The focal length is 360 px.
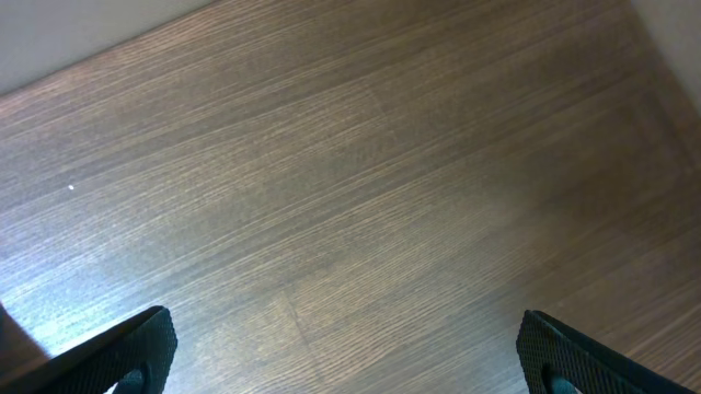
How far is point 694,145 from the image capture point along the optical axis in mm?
395

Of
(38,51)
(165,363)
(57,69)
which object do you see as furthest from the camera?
(57,69)

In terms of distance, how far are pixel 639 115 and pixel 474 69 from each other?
19.5 cm

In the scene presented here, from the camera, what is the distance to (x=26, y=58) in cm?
31.3

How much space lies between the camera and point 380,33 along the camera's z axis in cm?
37.6

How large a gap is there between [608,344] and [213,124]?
0.46 meters

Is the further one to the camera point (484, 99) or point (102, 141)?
point (484, 99)

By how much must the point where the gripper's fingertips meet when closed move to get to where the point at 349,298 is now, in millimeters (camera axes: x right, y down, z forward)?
(3, 64, 248)

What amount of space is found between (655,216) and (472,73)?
0.826ft

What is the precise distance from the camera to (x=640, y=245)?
37.6 cm

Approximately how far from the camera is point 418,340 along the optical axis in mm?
344

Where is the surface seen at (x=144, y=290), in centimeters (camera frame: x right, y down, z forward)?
(-18.9, 8.8, 32.8)

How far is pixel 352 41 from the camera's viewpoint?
372 millimetres

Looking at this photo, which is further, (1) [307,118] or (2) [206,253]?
(1) [307,118]

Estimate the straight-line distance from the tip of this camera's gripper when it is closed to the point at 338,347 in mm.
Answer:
266

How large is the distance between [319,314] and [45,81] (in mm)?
347

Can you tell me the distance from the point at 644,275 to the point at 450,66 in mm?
303

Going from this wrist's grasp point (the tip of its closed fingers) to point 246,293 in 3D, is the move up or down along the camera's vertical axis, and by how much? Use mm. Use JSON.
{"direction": "down", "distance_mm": 58}

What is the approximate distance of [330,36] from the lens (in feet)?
1.22

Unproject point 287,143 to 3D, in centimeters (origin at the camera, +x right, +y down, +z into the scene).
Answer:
(-5.9, -5.2, 35.4)

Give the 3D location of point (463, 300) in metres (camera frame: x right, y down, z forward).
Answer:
(0.116, 0.104, 0.352)

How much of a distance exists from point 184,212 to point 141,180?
0.171 ft

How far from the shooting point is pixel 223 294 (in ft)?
1.09

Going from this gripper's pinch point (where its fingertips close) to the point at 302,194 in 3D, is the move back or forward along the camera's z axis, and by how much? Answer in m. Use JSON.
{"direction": "forward", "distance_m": 0.255}

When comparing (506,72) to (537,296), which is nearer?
(537,296)

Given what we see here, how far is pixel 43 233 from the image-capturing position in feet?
1.07

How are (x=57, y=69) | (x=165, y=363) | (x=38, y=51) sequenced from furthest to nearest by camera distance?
(x=57, y=69) → (x=38, y=51) → (x=165, y=363)
